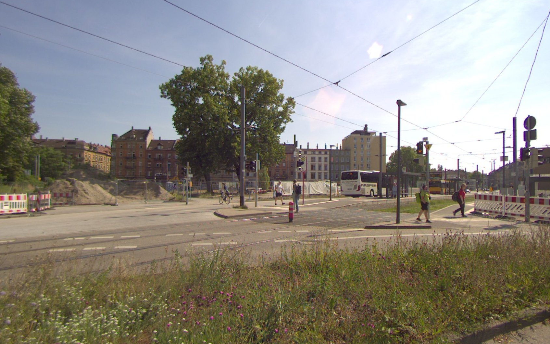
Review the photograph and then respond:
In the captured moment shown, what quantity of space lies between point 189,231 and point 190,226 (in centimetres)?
135

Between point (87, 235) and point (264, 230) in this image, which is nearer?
point (87, 235)

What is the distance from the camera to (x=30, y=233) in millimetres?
9367

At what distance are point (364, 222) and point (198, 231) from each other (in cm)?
648

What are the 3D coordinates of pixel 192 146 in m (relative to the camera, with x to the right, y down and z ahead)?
(-12.80, -3.90, 50.03)

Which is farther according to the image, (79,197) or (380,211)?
(79,197)

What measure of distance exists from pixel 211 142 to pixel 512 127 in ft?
117

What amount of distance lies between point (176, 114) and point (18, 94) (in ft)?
68.3

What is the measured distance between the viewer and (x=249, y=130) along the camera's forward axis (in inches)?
2152

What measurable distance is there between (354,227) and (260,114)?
42.1m

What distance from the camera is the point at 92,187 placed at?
30.3 m

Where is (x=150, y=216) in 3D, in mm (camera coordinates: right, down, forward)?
(-5748, 1951, 14748)

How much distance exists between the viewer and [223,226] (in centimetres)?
1115

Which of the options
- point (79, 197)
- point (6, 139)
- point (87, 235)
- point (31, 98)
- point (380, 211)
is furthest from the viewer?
point (31, 98)

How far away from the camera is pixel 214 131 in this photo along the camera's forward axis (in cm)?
4656

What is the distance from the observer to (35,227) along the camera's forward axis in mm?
10672

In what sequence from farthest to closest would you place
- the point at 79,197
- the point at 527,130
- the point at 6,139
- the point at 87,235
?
the point at 6,139, the point at 79,197, the point at 527,130, the point at 87,235

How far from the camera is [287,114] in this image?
179ft

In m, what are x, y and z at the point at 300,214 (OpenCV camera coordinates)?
(1.23, 2.02, 15.60)

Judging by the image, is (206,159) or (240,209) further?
(206,159)

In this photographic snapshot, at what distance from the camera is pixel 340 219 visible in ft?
44.5

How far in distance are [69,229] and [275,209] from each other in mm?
10214

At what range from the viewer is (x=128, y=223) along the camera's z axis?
38.8 ft
